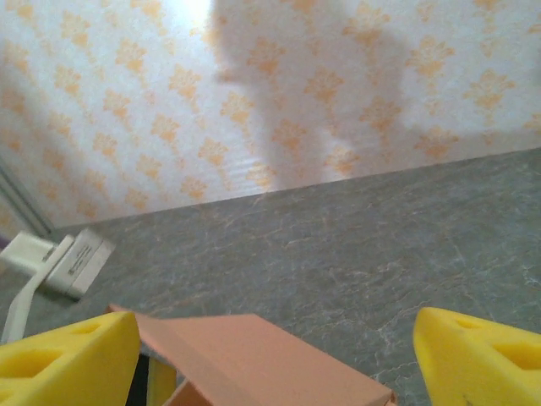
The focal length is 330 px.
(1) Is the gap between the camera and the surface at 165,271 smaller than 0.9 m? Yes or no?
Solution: Yes.
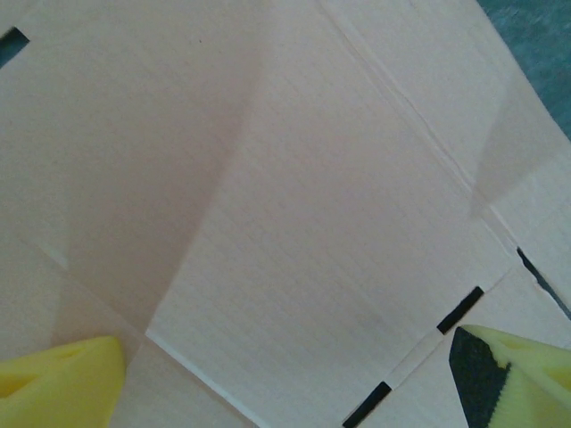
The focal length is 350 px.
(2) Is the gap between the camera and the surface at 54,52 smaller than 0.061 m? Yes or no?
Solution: No.
